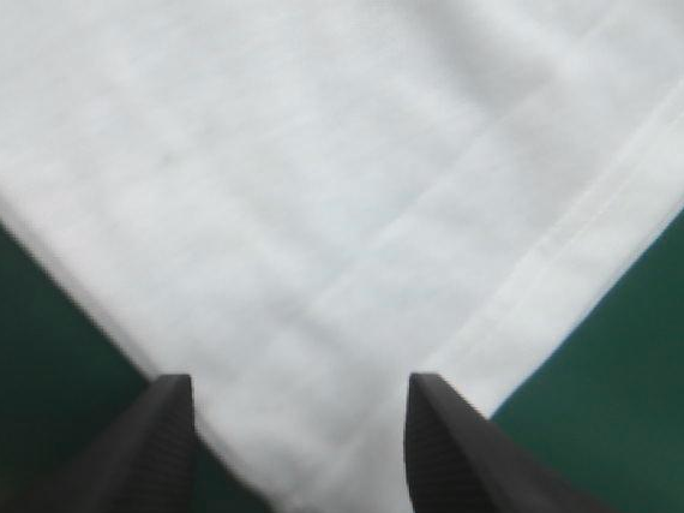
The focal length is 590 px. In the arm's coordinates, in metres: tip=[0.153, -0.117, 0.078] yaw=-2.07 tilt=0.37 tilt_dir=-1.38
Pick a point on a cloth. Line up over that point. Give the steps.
Cloth: pixel (306, 203)
Spot straight below the gripper: (293, 400)
Error right in the picture ~ 0.006 m
Error up in the picture ~ 0.042 m
Picture right, in the arm's axes = (cos(yaw), sin(yaw)) = (cos(-2.07), sin(-2.07)) = (-0.479, -0.878)
Picture up, in the arm's axes = (-sin(yaw), cos(yaw)) = (0.878, -0.479)
Move = error right * picture right + error up * picture up = 0.006 * (-0.479, -0.878) + 0.042 * (0.878, -0.479) = (0.034, -0.025) m
Goal = tip + move = (0.153, -0.117) + (0.034, -0.025) = (0.187, -0.142) m
Length of the move = sqrt(0.034**2 + (-0.025)**2) = 0.042 m
Lined up already (within 0.02 m)? 0.042 >= 0.02, so no
